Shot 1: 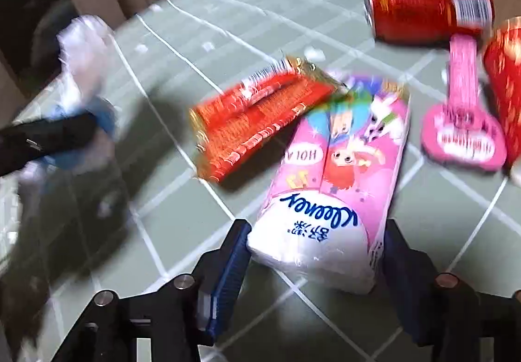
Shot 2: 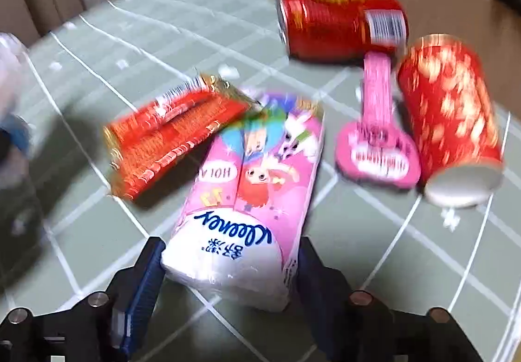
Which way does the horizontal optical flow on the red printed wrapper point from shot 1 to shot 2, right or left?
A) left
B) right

A) left

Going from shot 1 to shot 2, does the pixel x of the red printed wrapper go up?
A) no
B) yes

A) no

